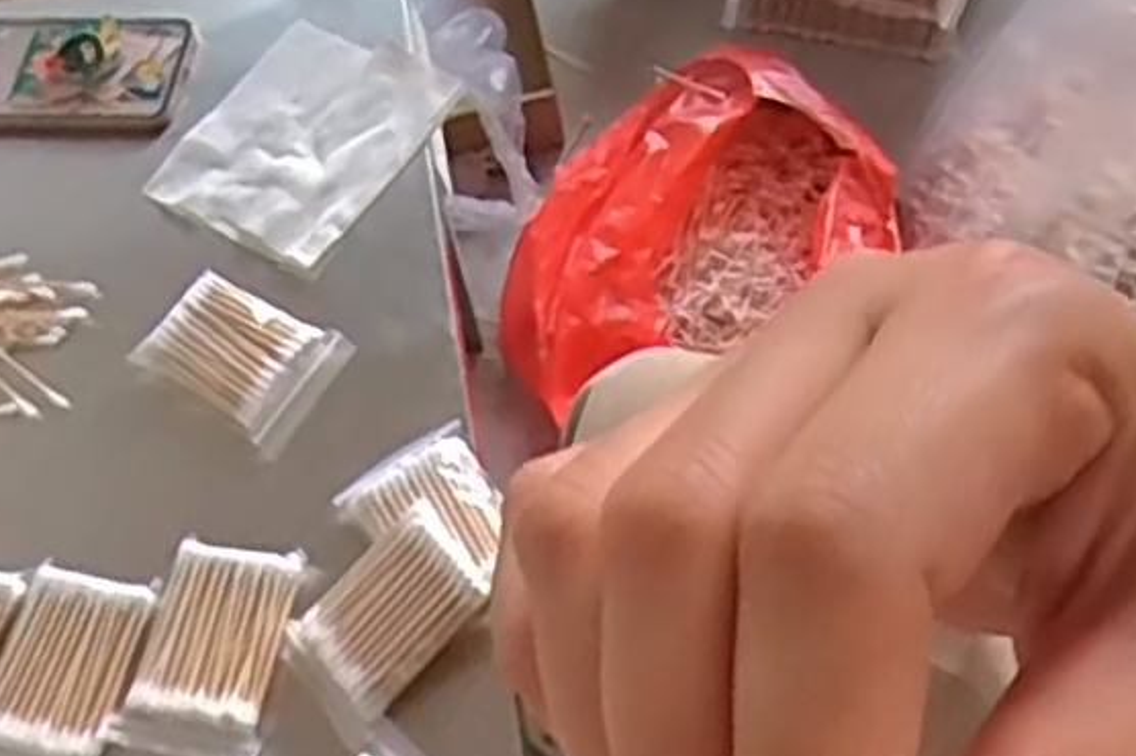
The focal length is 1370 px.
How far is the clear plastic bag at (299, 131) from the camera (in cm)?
76.1
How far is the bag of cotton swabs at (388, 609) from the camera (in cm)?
58.1
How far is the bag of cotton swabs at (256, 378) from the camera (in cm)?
66.9
